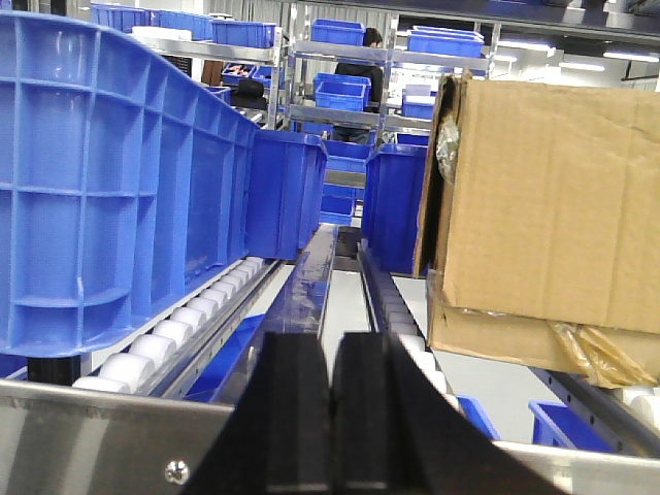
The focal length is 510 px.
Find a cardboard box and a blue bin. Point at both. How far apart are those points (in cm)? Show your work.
Cardboard box: at (547, 228), depth ~ 34.3 cm
Blue bin: at (114, 186), depth ~ 27.4 cm
Offset in the image plane ~ 26.0 cm
Depth offset = 34.3 - 27.4 = 6.9 cm
Total distance = sqrt(offset in the image plane**2 + depth offset**2) = sqrt(26.0**2 + 6.9**2) = 26.9 cm
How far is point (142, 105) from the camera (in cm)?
28.0
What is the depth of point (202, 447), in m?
0.192
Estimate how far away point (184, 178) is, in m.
0.370
